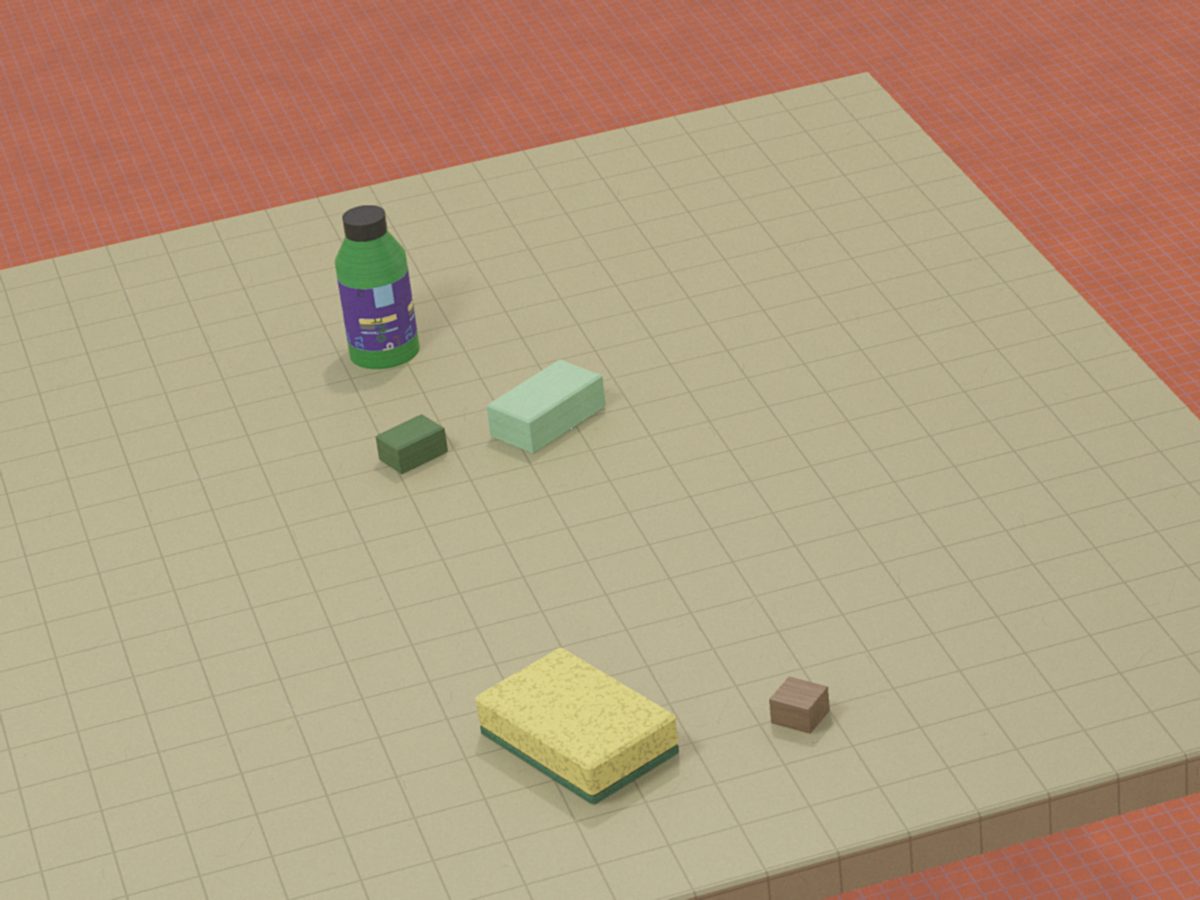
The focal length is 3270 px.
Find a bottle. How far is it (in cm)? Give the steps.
Pixel: (375, 292)
Edge pixels: (362, 205), (387, 368)
Size in pixels = √((387 - 362)² + (368 - 205)²) = 165 px
Physical size ≈ 11.6 cm
Depth = focal length · physical size / size in pixels = 3270 · 11.6 / 165 = 229.9 cm
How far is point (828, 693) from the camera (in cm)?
188.0
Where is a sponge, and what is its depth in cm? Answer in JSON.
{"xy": [577, 725], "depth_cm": 185.3}
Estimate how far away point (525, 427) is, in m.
2.150
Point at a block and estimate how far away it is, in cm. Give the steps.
Pixel: (411, 443)
Edge pixels: (379, 459), (444, 428)
Size in pixels = √((444 - 379)² + (459 - 428)²) = 72 px
Physical size ≈ 4.8 cm
Depth = focal length · physical size / size in pixels = 3270 · 4.8 / 72 = 218.0 cm
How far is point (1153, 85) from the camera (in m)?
4.040
